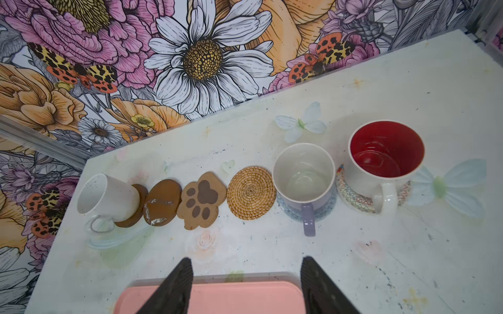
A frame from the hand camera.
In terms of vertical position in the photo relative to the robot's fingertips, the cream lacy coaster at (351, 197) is further up.
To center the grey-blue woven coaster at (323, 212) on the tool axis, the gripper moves 5.3 inches to the right and 4.4 inches down.
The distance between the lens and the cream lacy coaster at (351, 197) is 11.5 inches.
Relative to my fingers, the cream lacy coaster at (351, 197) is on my right.
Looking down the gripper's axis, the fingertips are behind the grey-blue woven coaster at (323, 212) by 6.7 inches.
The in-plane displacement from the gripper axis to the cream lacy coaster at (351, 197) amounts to 7.0 inches to the right and 3.4 inches down.
